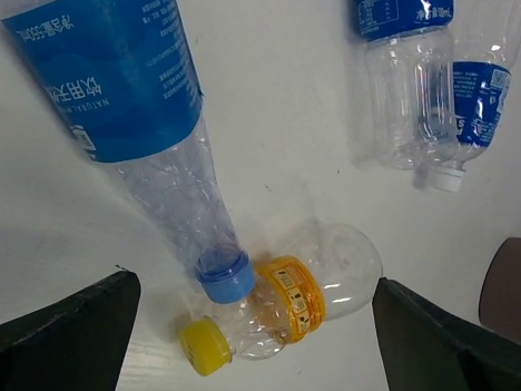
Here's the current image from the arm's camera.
the label at [107, 50] offset from fingertips along pointing direction: 7.0 centimetres
side shift to align with the label at [107, 50]: 5.4 centimetres to the left
the blue-labelled bottle at [403, 0] approach depth from the gripper tips: 21.2 centimetres
sideways move to the blue-labelled bottle at [403, 0]: 8.9 centimetres to the right
